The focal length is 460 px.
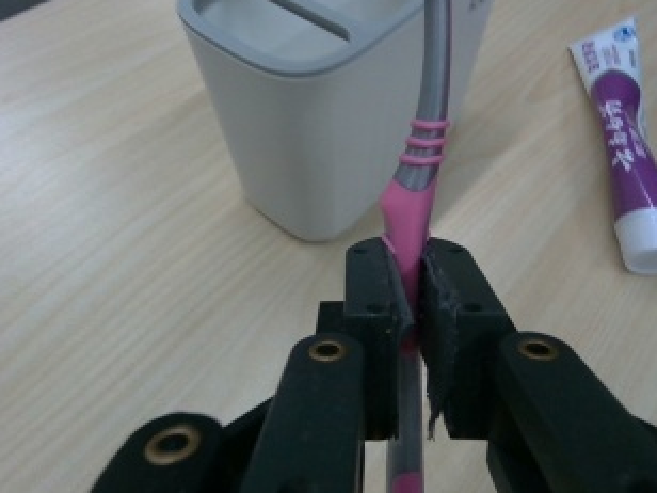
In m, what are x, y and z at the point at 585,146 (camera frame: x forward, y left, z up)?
(0.282, -0.165, 0.064)

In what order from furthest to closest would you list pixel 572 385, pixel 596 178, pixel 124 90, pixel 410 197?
pixel 124 90 > pixel 596 178 > pixel 410 197 > pixel 572 385

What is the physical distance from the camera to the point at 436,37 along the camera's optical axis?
8.3 centimetres

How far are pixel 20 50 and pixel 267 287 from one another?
0.897ft

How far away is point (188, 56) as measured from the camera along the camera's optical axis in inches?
13.36

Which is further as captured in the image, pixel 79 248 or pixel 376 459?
pixel 79 248

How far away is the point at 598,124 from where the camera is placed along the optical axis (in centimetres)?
29.2

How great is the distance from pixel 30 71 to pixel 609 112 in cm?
38.1

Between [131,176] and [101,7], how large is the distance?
187 millimetres

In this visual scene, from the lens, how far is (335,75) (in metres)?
0.156

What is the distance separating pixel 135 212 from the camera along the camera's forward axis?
26.6cm

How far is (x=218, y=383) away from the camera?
0.213m

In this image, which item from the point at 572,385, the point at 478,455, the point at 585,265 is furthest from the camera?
the point at 585,265

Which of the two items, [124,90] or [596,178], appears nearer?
[596,178]

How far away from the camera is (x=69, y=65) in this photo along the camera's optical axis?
13.33 inches

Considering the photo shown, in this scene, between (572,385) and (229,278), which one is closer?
(572,385)

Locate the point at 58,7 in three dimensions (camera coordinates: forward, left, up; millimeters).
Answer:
(377, 210, 187)

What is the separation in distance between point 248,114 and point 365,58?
52 millimetres

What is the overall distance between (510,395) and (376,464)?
145 mm

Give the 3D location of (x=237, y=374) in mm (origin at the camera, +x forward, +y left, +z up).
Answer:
(215, 41, -58)

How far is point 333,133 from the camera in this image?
18.1cm

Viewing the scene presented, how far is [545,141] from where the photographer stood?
285 millimetres

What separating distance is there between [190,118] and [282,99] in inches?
6.38
